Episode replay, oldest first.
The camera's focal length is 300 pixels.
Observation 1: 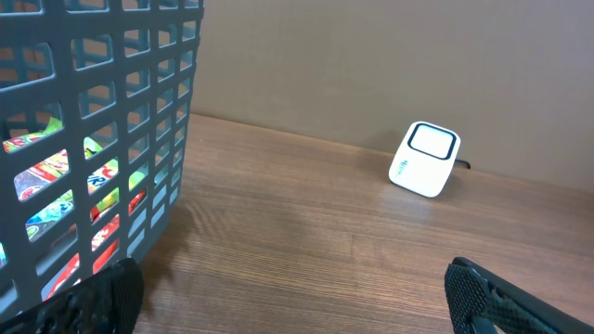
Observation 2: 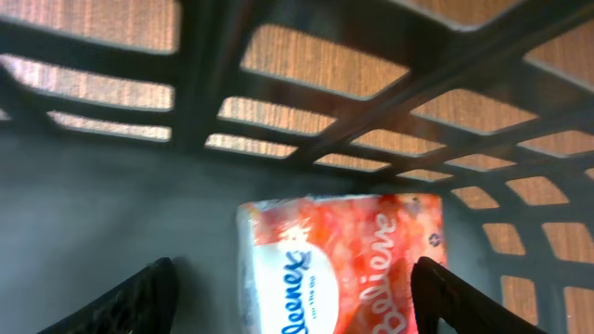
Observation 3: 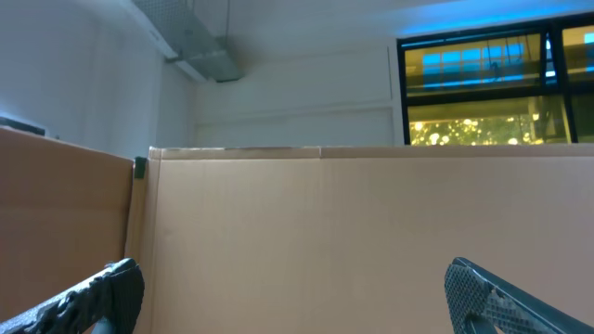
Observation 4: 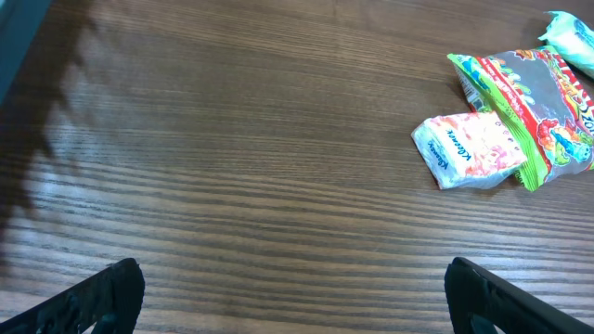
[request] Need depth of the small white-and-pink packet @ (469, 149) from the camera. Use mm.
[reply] Maybe 226 millimetres.
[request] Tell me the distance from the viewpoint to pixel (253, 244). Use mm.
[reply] Its depth is about 196 millimetres.
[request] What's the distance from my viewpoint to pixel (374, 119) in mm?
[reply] Around 260 millimetres.
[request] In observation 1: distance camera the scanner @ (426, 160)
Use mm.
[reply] 492 millimetres from the camera.
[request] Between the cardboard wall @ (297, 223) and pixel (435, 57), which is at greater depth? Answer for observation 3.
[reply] I'd go with pixel (435, 57).
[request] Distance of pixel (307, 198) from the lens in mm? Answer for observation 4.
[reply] 217 millimetres or so.
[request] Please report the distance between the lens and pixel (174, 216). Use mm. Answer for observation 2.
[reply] About 101 millimetres from the camera.
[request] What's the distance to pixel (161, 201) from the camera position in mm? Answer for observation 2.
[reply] About 100 millimetres from the camera.
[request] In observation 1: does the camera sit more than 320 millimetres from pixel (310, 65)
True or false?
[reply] True.
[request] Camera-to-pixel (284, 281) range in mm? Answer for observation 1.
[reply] Roughly 305 millimetres from the viewpoint.
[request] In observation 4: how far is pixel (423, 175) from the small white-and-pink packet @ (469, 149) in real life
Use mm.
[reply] That's roughly 39 millimetres.
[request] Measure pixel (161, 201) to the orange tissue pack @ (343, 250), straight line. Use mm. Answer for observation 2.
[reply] About 62 millimetres.
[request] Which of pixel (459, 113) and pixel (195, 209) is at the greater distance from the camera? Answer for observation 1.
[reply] Pixel (459, 113).
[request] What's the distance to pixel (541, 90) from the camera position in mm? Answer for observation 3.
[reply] The depth is 2339 millimetres.
